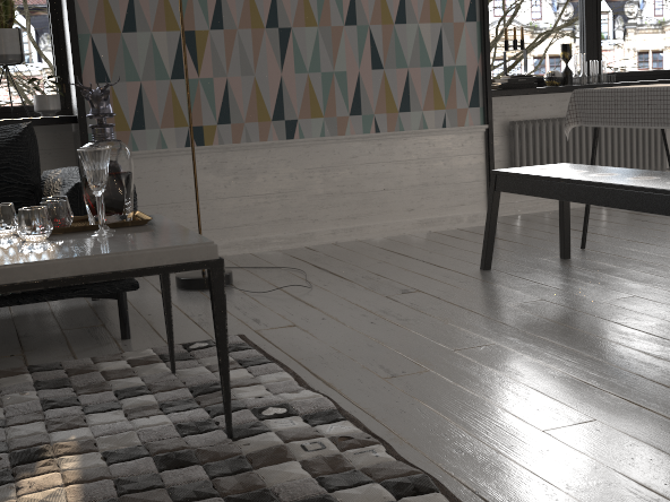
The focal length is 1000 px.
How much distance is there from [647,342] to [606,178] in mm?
855

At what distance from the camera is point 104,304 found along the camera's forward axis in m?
4.29

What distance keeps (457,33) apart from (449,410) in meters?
3.59

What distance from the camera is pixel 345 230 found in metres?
5.65

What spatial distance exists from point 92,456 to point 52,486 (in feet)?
0.66

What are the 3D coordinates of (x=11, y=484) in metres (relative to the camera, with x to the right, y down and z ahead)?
(-0.72, 0.52, 2.26)

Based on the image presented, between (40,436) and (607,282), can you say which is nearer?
(40,436)

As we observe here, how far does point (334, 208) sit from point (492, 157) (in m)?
1.03

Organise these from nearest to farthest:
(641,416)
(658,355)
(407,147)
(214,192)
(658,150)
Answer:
(641,416), (658,355), (214,192), (407,147), (658,150)

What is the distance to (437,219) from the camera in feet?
19.2

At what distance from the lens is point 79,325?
155 inches

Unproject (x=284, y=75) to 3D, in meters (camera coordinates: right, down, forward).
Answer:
(-0.27, -0.95, 5.43)

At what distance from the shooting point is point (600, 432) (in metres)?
2.38

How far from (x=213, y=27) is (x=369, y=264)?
152cm

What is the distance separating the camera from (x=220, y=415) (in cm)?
264

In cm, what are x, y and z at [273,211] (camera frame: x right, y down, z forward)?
(-34, -21, 550)

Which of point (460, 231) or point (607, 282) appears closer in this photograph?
point (607, 282)

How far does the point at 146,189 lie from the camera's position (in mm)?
5248

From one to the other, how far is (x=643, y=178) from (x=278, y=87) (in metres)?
2.34

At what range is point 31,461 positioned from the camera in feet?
7.86

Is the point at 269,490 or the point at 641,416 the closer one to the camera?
the point at 269,490

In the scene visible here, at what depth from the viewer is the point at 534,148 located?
6268 millimetres

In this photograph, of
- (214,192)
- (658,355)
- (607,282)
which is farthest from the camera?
(214,192)
